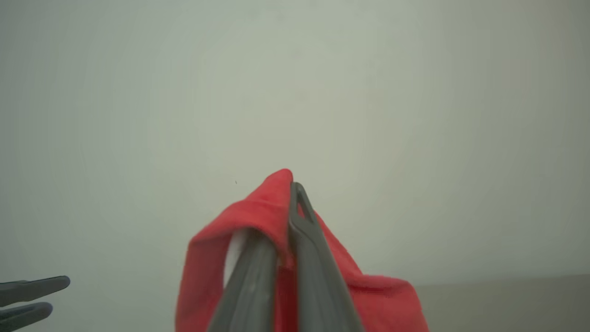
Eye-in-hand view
distance from camera to the point at (111, 193)? Tell me briefly.
Answer: 66.3 centimetres.
What is the depth value of the point at (174, 264)? Tell me briefly.
Answer: 68.4 centimetres.
Tell me if the point at (534, 135) is beyond 100 centimetres from the camera.
Answer: no
What is the true 3D distance from the point at (263, 38) to the point at (372, 55)? Tell me briefly.
Answer: 30.8 centimetres or so.
I want to know how far the point at (174, 264) is from the point at (85, 136). Tell me briefly.
Answer: About 46.1 centimetres apart.
In three-dimensional space, how far apart are the point at (111, 193) and the point at (525, 16)? Tell me briefly.
Answer: approx 132.8 centimetres
